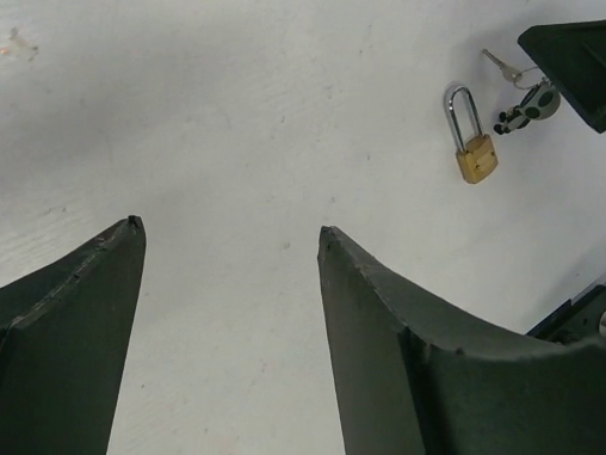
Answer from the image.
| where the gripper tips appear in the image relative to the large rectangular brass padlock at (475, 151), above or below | below |
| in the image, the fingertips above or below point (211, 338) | above |
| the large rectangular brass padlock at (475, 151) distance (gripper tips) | 29 centimeters |
